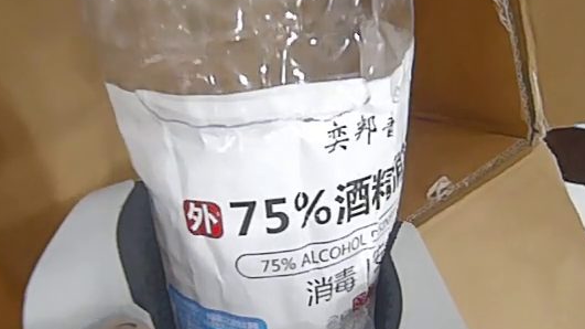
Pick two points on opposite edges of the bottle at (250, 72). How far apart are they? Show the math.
True size: about 5.7 cm
Edge pixels: (101, 72), (411, 72)
Apparent size = 411 - 101 = 310 px
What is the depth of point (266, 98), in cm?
8.8
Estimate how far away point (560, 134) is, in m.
1.144
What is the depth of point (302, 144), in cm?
9.3
